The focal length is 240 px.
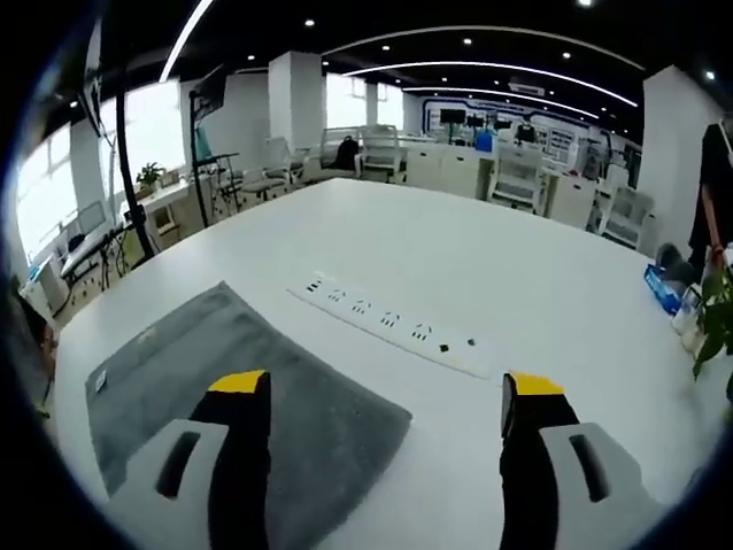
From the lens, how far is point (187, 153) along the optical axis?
10.136ft

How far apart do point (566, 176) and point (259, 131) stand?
529.8 cm

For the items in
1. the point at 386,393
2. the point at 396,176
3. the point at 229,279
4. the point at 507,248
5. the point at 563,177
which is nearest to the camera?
the point at 386,393

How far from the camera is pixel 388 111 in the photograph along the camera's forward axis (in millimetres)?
5797

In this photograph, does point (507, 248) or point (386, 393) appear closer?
point (386, 393)

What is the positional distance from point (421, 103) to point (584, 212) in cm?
595.0

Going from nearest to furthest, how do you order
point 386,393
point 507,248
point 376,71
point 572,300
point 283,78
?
point 386,393 → point 572,300 → point 507,248 → point 283,78 → point 376,71

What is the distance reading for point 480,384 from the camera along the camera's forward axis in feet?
0.68

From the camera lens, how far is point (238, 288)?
0.36 m

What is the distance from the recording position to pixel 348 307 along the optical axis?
319mm

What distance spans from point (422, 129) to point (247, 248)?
7088 millimetres

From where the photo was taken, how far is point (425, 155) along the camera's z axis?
244.5 cm

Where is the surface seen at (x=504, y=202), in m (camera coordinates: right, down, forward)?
(1.361, -0.712, 2.036)

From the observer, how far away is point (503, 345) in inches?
9.56

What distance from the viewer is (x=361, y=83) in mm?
4933

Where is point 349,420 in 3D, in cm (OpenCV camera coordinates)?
(-1.6, 13.0, 18.8)

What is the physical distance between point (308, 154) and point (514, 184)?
295.4 cm

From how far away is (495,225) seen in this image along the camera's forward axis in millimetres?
526

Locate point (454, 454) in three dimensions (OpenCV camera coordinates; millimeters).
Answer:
(71, 151, 152)

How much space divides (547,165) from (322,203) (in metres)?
2.55

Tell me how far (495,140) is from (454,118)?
3.11 metres

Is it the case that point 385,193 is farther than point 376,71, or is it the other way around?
point 376,71

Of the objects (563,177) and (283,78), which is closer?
(563,177)
